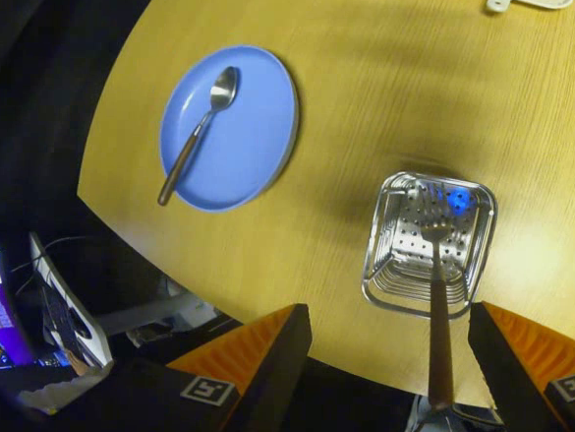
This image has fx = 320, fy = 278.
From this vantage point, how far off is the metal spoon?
~37.2 centimetres
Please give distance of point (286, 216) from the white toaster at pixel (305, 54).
not in view
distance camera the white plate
not visible
